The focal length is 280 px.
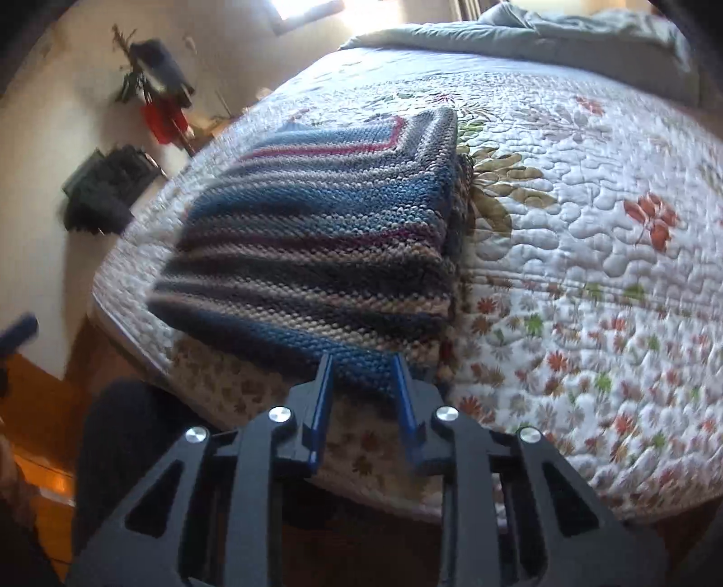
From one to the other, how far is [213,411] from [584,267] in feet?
1.066

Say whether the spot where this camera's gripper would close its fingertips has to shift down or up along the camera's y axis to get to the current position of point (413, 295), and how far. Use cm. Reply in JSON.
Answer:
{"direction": "up", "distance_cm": 3.7}

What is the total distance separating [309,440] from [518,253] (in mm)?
186

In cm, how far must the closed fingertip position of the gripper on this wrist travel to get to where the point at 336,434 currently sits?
6.8

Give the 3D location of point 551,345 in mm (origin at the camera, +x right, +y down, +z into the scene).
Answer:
(117, 31, 142)

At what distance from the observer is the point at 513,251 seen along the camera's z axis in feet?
0.602

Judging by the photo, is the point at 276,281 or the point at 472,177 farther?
the point at 472,177

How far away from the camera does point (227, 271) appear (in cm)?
17.8

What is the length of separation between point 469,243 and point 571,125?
0.995 ft

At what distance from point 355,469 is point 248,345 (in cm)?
10.4

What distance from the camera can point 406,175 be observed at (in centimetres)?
16.7

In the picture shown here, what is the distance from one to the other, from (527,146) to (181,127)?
226.1 centimetres

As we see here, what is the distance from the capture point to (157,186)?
53.07 inches

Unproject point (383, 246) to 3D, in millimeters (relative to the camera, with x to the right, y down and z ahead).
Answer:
(10, -26, 143)

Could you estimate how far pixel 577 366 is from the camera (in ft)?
0.427

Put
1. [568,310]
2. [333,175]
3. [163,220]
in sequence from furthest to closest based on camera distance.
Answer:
[163,220] → [333,175] → [568,310]

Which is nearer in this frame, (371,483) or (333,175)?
(371,483)

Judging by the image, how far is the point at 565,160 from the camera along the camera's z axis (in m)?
0.214

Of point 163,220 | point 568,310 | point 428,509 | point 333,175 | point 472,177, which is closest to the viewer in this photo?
point 428,509

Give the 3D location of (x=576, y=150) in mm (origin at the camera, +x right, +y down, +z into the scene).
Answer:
(250, -172, 219)

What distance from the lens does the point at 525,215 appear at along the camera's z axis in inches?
7.68

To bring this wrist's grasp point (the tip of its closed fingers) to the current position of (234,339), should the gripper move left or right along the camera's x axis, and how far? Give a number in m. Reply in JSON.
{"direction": "left", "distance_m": 0.083}

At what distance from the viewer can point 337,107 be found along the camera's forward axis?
528mm

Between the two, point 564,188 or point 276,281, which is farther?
point 564,188

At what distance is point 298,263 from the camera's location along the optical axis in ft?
0.525

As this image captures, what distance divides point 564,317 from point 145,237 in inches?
27.56

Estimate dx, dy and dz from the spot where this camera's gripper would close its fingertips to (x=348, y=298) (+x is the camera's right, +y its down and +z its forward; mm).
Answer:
(-9, -35, 14)
